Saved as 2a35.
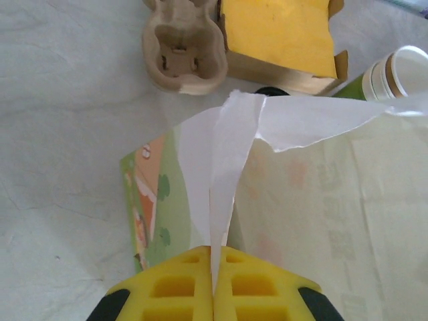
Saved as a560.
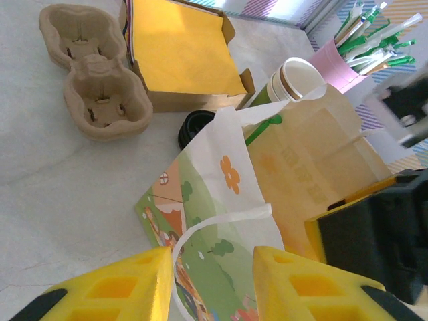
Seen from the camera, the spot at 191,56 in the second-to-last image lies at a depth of 372 millimetres.
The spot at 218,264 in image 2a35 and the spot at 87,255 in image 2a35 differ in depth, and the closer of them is the spot at 218,264 in image 2a35.
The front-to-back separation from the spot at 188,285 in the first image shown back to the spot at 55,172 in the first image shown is 236 millimetres.
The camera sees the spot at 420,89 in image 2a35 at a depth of 335 millimetres.
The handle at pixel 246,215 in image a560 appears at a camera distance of 157 millimetres.
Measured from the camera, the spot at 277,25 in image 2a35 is 416 millimetres away.
